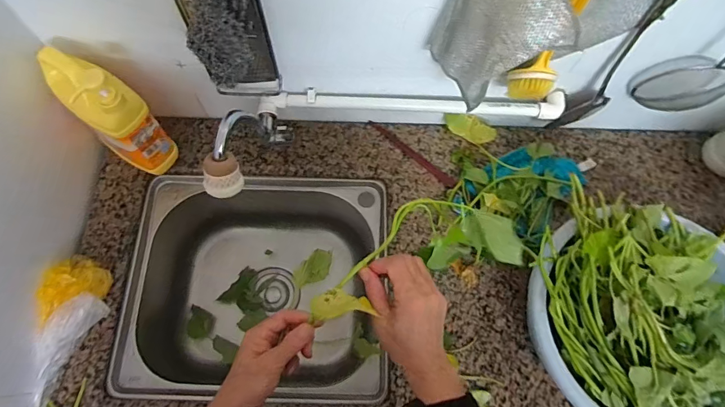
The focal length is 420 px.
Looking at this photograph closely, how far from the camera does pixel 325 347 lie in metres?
0.757

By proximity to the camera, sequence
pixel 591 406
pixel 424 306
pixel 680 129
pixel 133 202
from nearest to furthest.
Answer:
pixel 424 306 < pixel 591 406 < pixel 133 202 < pixel 680 129

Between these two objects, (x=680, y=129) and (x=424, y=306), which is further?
(x=680, y=129)

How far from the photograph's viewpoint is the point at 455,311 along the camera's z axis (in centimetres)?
66.0

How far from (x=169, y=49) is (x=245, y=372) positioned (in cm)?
50.0

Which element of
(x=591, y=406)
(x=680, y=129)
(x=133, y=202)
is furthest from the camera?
(x=680, y=129)

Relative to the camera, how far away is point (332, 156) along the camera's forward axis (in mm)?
744

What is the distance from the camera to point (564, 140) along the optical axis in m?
0.783

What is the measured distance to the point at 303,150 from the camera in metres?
0.746

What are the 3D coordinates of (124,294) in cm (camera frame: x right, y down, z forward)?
(-37.7, 14.5, 64.4)

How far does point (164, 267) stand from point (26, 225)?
0.223 meters

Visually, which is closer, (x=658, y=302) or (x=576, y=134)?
(x=658, y=302)

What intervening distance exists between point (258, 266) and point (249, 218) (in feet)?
0.332

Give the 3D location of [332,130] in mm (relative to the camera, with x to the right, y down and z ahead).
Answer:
(-56, -136, 768)

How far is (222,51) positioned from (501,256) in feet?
1.342

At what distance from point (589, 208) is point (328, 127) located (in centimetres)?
43.9

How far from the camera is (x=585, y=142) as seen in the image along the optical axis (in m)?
0.783

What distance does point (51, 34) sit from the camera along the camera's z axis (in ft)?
1.788

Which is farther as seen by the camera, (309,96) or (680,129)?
(680,129)

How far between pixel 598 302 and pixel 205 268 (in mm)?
663

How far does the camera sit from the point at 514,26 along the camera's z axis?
47.2 centimetres

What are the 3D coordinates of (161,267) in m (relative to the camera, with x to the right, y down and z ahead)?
(-0.361, 0.115, 0.729)

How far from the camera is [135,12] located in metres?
0.569
